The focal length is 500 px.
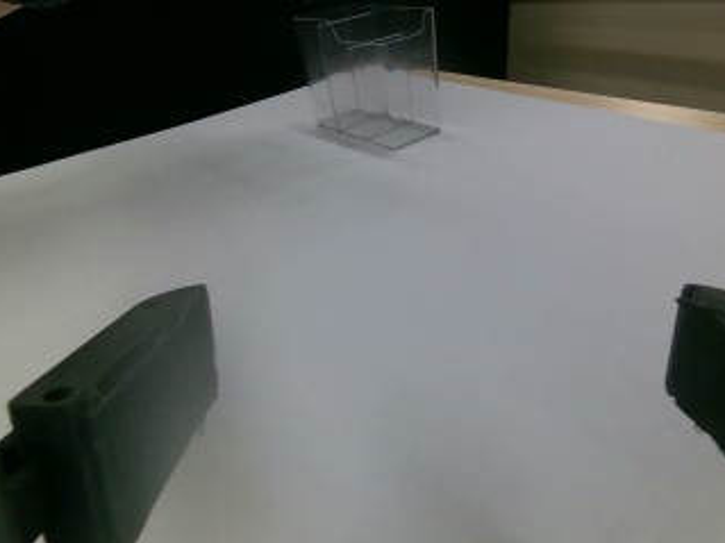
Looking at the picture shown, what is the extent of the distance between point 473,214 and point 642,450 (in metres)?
0.179

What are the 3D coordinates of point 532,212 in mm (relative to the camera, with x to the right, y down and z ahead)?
(105, -36, 297)

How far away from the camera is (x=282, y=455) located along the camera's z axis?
0.185 metres

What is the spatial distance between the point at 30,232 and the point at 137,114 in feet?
1.652

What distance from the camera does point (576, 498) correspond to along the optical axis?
0.150 m

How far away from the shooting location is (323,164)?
0.416m

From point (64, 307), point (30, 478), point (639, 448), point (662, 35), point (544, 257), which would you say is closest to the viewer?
point (30, 478)

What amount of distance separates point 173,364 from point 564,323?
182 millimetres

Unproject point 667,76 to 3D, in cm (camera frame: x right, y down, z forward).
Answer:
(86.4, -55.5, 133.5)

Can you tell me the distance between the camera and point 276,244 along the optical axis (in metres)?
0.318

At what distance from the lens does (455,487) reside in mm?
161

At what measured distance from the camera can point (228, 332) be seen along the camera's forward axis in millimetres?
252

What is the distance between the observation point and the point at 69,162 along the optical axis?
53.1 centimetres

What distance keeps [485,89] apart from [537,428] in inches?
16.71

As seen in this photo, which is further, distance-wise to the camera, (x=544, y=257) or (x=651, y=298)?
(x=544, y=257)

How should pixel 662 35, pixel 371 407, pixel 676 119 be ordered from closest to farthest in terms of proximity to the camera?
pixel 371 407 → pixel 676 119 → pixel 662 35

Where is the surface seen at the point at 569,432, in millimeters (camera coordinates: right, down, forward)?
(73, 57, 169)

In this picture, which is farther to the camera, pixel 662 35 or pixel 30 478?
pixel 662 35

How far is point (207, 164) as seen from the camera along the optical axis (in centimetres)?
45.9

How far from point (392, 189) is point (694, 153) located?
213mm

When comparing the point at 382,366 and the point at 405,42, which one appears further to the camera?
the point at 405,42

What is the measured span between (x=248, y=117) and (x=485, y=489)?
1.653 ft

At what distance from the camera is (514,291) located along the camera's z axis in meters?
0.238
